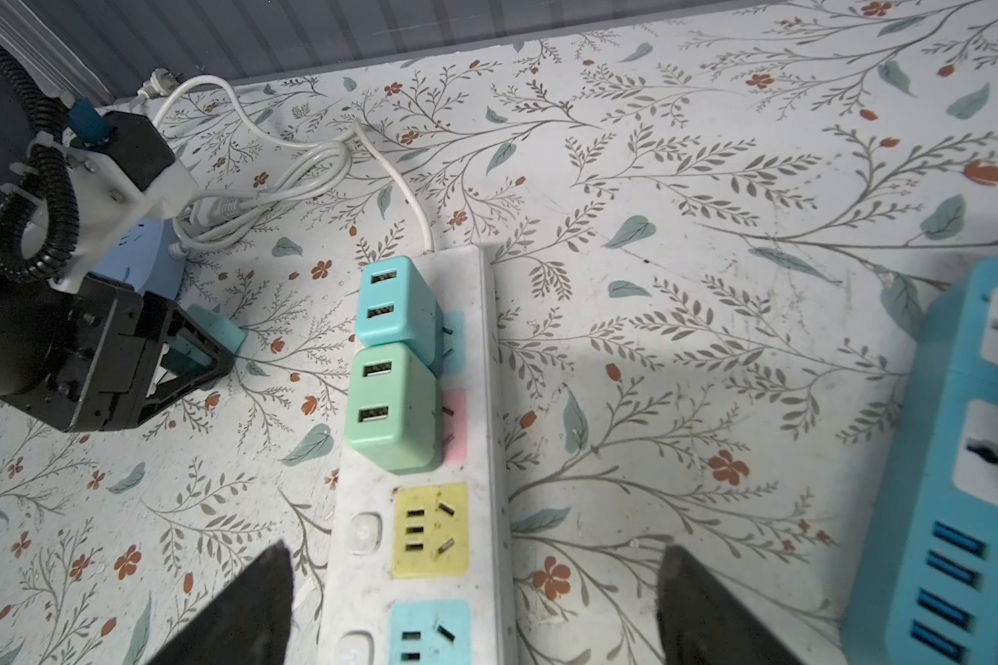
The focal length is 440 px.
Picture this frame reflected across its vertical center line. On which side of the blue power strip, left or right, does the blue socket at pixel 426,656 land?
right

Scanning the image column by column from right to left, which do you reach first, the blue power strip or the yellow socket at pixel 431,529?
the blue power strip

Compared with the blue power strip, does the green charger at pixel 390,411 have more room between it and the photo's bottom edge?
yes

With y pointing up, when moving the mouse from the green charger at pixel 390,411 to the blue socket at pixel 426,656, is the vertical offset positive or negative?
negative

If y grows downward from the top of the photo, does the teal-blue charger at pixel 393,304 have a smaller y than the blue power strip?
yes

